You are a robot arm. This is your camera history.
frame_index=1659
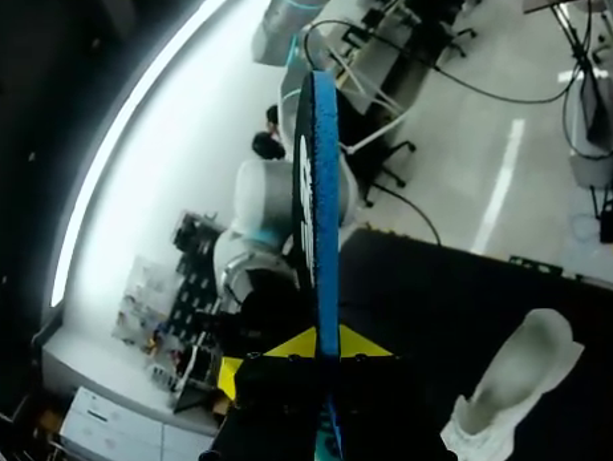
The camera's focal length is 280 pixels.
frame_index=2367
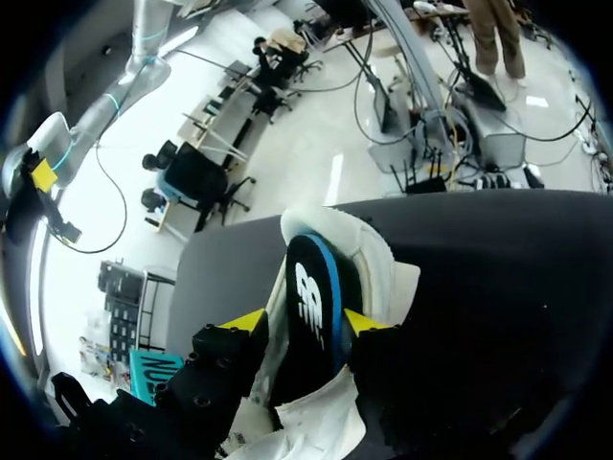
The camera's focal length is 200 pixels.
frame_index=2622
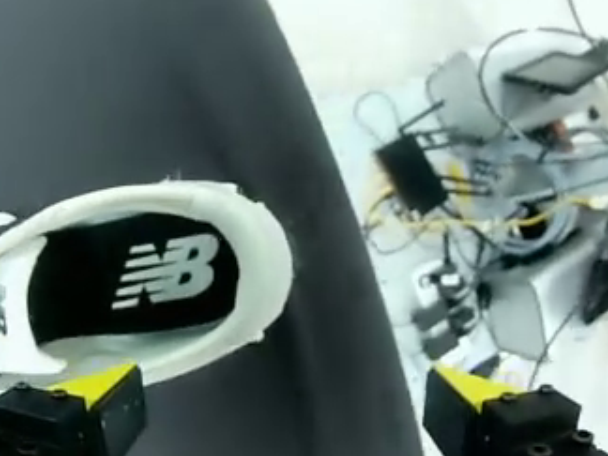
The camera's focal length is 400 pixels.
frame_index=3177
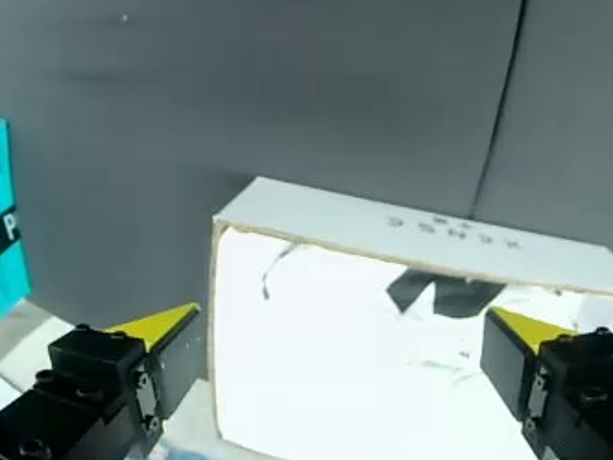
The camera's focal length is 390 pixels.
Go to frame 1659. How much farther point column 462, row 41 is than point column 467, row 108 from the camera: 1.4 feet.
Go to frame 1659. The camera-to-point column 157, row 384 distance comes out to 9.2 feet.
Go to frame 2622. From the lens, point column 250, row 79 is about 0.8 feet away.
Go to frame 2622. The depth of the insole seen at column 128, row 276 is 0.6 feet.
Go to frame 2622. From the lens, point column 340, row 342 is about 0.8 feet away.
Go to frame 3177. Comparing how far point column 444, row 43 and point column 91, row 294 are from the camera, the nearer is point column 444, row 43.
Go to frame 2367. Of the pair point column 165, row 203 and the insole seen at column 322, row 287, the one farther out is point column 165, row 203.
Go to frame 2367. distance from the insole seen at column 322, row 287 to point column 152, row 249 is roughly 9.9 feet
